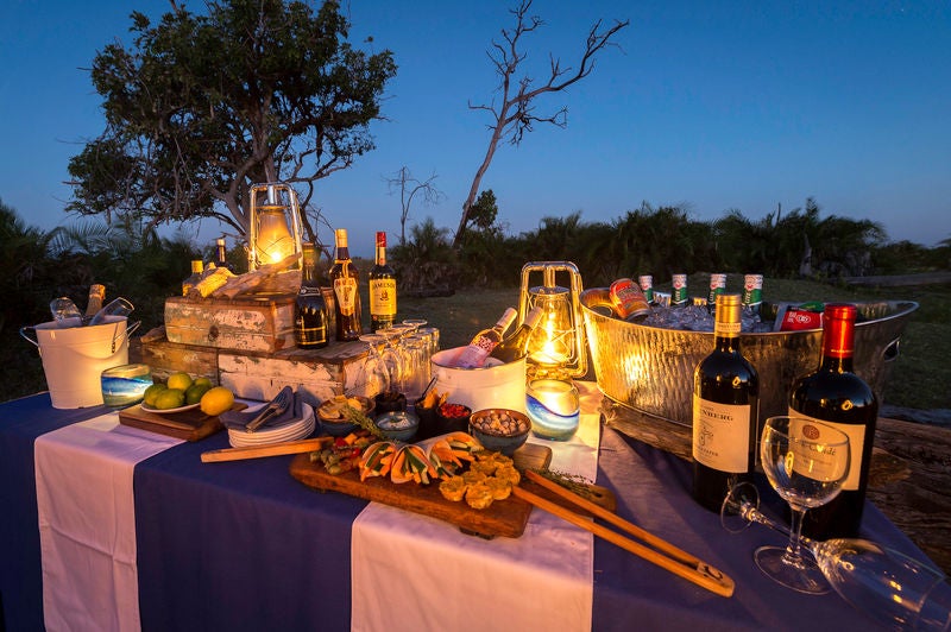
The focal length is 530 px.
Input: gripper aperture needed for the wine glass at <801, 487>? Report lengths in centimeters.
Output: 7.9 cm
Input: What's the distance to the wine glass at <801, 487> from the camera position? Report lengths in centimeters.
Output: 65.2 cm
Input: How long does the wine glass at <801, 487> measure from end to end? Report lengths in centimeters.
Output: 21.1 cm
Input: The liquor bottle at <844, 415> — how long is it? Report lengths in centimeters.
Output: 28.6 cm
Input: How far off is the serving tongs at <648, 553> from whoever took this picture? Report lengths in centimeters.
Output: 63.6 cm
